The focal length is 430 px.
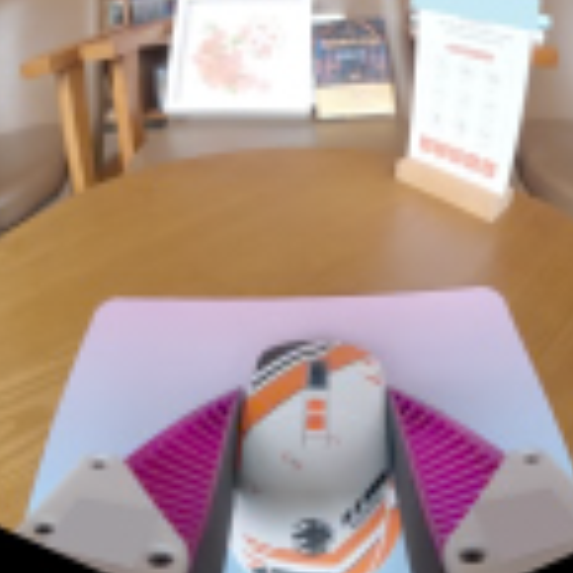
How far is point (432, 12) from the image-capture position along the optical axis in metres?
0.280

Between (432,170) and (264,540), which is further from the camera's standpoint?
(432,170)

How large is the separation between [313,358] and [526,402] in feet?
0.383

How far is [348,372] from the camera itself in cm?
18.2

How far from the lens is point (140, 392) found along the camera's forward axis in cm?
21.8

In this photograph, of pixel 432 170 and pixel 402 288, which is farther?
pixel 432 170

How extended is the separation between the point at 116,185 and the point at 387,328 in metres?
0.297

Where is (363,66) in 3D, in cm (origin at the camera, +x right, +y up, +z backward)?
(14.4, 41.9, -74.5)

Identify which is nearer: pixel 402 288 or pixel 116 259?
pixel 402 288

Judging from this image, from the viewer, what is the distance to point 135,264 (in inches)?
11.85

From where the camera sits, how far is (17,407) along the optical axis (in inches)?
8.16

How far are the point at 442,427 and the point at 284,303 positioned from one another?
0.490 feet

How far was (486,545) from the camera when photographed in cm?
6.9

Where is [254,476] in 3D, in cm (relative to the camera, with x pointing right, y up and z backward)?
(-1.2, -6.9, -14.6)

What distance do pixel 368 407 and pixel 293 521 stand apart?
0.181 ft

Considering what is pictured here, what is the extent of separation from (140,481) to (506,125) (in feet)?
1.062

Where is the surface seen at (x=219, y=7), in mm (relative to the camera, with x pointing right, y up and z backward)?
(-145, 552, -731)

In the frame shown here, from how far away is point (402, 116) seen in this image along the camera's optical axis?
0.765 metres

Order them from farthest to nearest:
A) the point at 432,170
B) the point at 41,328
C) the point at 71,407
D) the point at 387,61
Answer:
the point at 387,61 → the point at 432,170 → the point at 41,328 → the point at 71,407

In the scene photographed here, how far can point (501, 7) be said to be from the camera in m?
0.233

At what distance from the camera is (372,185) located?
1.209 feet

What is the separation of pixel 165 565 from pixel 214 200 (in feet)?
1.045

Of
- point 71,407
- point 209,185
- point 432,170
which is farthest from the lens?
point 209,185
